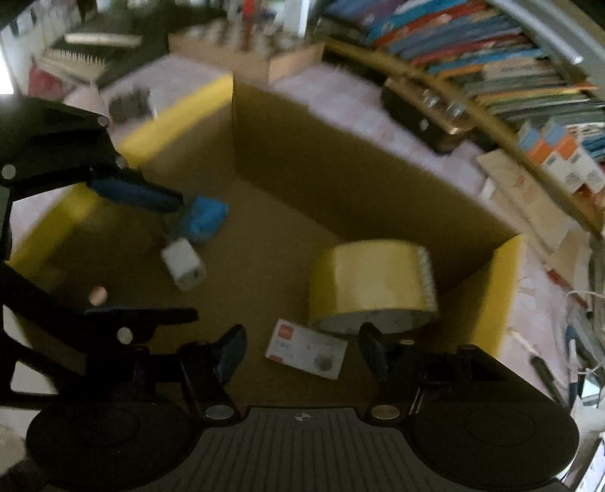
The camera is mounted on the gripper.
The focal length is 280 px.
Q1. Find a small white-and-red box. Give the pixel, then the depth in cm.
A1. (306, 348), 19.1 cm

